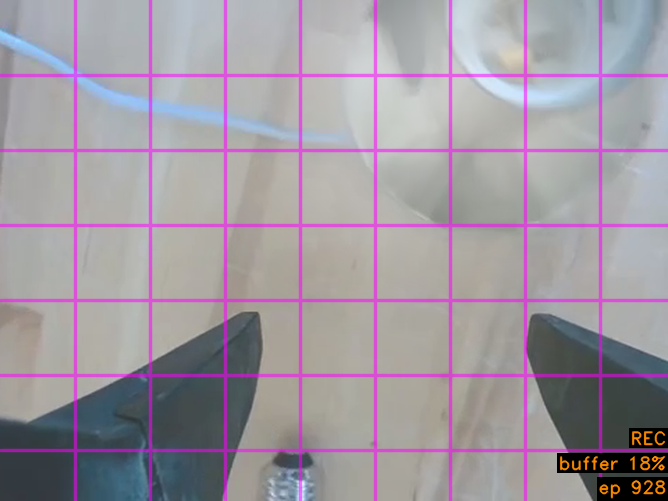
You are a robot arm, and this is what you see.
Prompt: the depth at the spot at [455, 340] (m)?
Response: 0.181 m.

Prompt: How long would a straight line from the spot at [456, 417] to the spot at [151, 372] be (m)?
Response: 0.144 m.

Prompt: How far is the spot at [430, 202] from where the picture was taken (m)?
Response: 0.174 m.

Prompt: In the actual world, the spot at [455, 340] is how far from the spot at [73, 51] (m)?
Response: 0.200 m.

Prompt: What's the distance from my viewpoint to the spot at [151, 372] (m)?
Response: 0.073 m.

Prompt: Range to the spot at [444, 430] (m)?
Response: 0.183 m.

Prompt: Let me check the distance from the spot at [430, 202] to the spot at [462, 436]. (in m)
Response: 0.096 m.

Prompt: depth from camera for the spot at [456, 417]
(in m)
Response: 0.182 m.

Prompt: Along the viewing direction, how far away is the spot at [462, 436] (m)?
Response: 0.183 m.

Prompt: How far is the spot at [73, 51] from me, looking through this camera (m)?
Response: 0.192 m.

